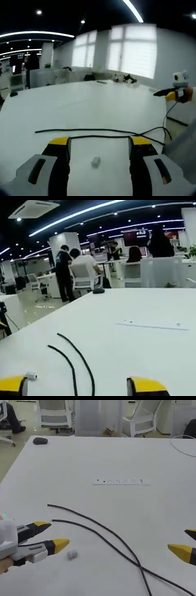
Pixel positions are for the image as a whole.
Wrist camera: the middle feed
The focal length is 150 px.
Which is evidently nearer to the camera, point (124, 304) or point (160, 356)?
point (160, 356)

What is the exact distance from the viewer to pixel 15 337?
628mm

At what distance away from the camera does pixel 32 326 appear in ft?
2.41

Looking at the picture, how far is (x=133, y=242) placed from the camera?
327.3 centimetres

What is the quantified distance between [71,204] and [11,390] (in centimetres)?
441.9

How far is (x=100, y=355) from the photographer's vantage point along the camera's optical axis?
0.43 metres

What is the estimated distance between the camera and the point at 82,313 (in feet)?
2.65

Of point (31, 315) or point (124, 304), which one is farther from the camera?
point (31, 315)

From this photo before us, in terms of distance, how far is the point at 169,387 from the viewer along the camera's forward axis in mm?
268

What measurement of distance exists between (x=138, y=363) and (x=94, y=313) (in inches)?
17.77

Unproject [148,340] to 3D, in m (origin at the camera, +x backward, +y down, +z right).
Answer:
(-0.465, 0.134, 0.168)

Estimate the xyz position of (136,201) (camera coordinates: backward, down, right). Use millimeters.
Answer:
(-3975, -3034, 1279)

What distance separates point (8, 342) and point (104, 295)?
71.7 centimetres

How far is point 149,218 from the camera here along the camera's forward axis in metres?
5.20

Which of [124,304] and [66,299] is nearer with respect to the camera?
[124,304]

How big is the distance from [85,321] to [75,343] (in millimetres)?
182

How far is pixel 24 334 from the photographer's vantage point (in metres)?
0.64
